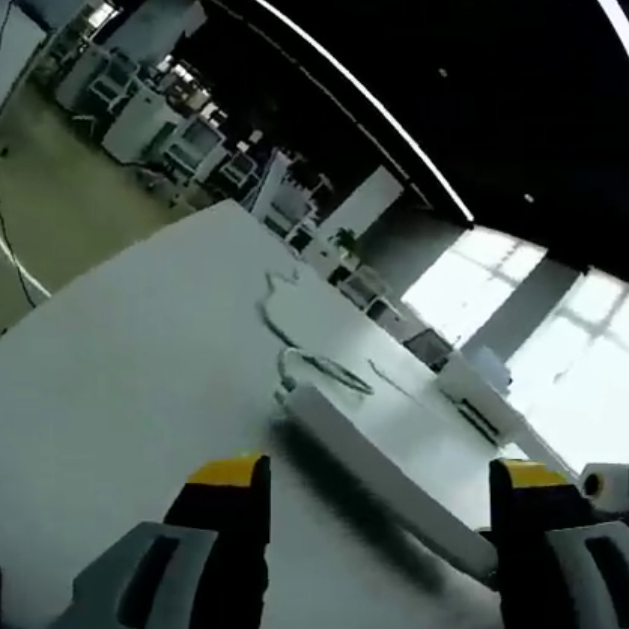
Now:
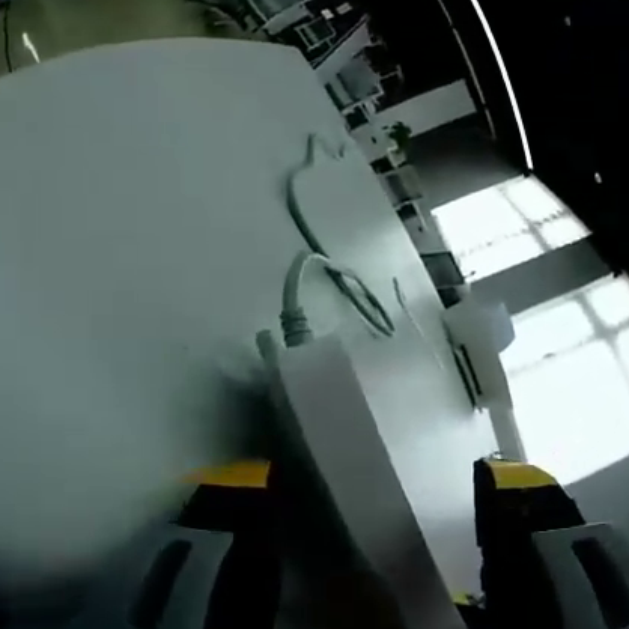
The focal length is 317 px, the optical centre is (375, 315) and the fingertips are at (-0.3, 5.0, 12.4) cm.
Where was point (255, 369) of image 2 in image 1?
[277, 411]
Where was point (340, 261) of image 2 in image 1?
[314, 351]
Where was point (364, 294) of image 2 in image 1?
[340, 370]
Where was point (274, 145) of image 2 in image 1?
[242, 283]
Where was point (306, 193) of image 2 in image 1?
[273, 310]
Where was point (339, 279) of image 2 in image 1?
[316, 362]
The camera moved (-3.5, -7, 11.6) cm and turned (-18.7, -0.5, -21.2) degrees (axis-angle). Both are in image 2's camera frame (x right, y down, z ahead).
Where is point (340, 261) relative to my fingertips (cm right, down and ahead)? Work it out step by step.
Same point in image 1: (314, 351)
Lens distortion: small
With the camera's turn undone = (314, 351) rotated by (18.7, 0.5, 21.2) degrees = (325, 224)
Shift in y = 224 - 261 = -37 px
Pixels from centre = 224 - 315 = -91 px
Depth = (focal length · move down - pixels from centre · move ahead) / shift = (317 · (-7) - (-91) · 11.6) / (-37) = (-2219 - (-1055.6)) / (-37) = -1163.4 / (-37) = 31.4 cm
Right of the camera = (x - centre x) · depth / focal length = (340 - 375) · 31.4 / 317 = -3.5 cm
Down from the camera = (y - centre y) · depth / focal length = (261 - 315) · 31.4 / 317 = -5.3 cm
Offset = (right, down, depth) - fingertips = (-3.5, -5.3, 31.4) - (-0.3, 5.0, 12.4) = (-3.2, -10.3, 19.0) cm
Would closing now pinch that exact spot? no
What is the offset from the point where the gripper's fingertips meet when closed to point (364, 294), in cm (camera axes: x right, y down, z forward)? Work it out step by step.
Same point in image 1: (340, 370)
Lens distortion: small
With the camera's turn undone = (340, 370) rotated by (18.7, 0.5, 21.2) degrees = (344, 252)
Shift in y = 252 - 294 = -42 px
Pixels from centre = 252 - 315 = -63 px
Depth = (focal length · move down - pixels from centre · move ahead) / shift = (317 · (-7) - (-63) · 11.6) / (-42) = (-2219 - (-730.8)) / (-42) = -1488.2 / (-42) = 35.4 cm
Right of the camera = (x - centre x) · depth / focal length = (364 - 375) · 35.4 / 317 = -1.2 cm
Down from the camera = (y - centre y) · depth / focal length = (294 - 315) · 35.4 / 317 = -2.3 cm
Offset = (right, down, depth) - fingertips = (-1.2, -2.3, 35.4) - (-0.3, 5.0, 12.4) = (-0.9, -7.3, 23.0) cm
Would closing now pinch that exact spot? no
